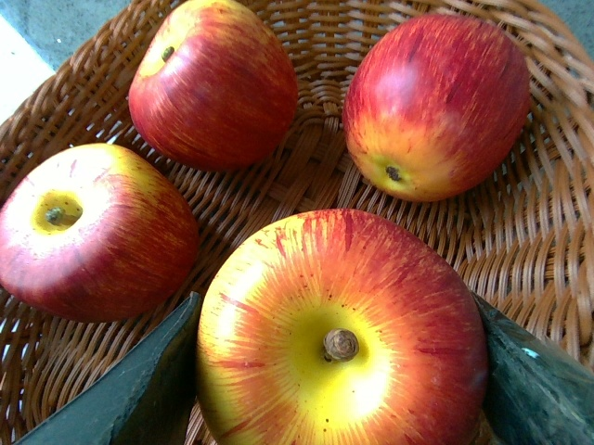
1. Is point (497, 333) set back farther from the camera than point (61, 31)? (yes/no)
no
2. Report the depth value at point (215, 351).
About 77 millimeters from the camera.
3. Checking: how far is point (227, 416) from my camera right now?
Its depth is about 74 millimeters.
4. If you measured from the camera, how much farther would point (259, 200) be than point (379, 101)?
58 millimeters behind.
5. What distance separates point (380, 192) from the camera?
Roughly 188 millimeters.
6. Checking: how far is point (379, 101) from point (215, 351)?
My estimate is 104 millimeters.
